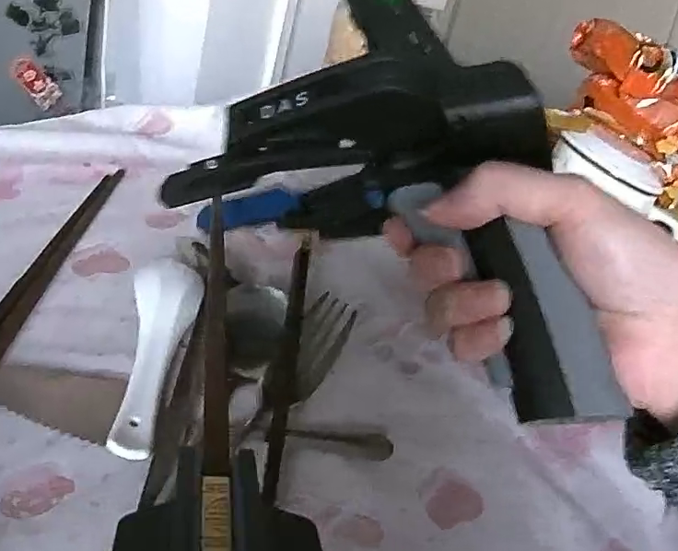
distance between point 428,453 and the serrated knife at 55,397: 7 inches.
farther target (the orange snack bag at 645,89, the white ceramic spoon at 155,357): The orange snack bag.
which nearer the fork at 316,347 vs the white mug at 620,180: The fork.
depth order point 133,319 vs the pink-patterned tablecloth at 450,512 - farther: Point 133,319.
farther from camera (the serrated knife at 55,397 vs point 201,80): Point 201,80.
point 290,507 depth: 8 inches.
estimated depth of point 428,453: 10 inches.
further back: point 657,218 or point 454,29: Point 454,29.
